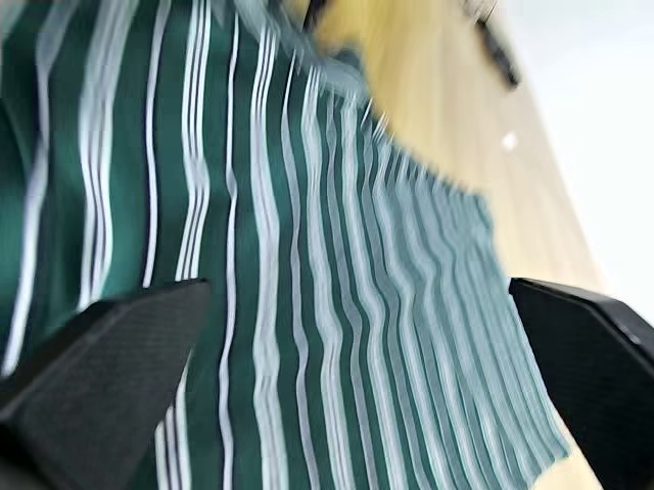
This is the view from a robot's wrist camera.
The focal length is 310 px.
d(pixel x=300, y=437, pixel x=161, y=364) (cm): 11
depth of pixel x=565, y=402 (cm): 7
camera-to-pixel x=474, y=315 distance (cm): 32
